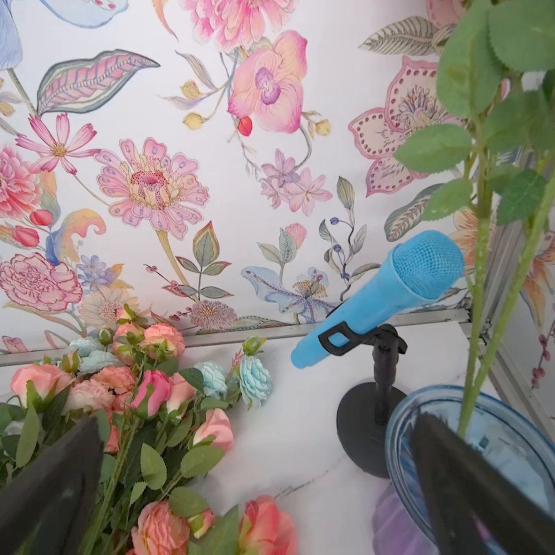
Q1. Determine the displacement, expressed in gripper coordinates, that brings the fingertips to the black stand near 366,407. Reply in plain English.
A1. You'd move 0.151 m to the right, 0.272 m down and 0.242 m forward.

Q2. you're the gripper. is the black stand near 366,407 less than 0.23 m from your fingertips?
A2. No

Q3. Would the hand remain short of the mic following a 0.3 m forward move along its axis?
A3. No

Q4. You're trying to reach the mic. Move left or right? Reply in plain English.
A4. I'm going with right.

